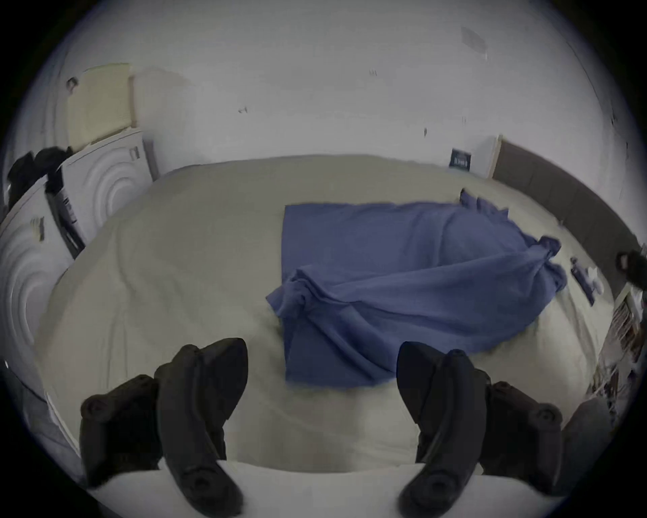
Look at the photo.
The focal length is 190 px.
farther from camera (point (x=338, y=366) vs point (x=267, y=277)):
point (x=267, y=277)
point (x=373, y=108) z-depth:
74.3 centimetres
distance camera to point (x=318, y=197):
40.1 centimetres
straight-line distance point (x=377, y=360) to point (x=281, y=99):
104.5 centimetres
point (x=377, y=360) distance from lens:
13.8 centimetres
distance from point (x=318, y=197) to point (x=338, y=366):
34.1 centimetres
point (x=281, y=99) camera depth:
69.1 centimetres
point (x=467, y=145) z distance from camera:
84.1 centimetres
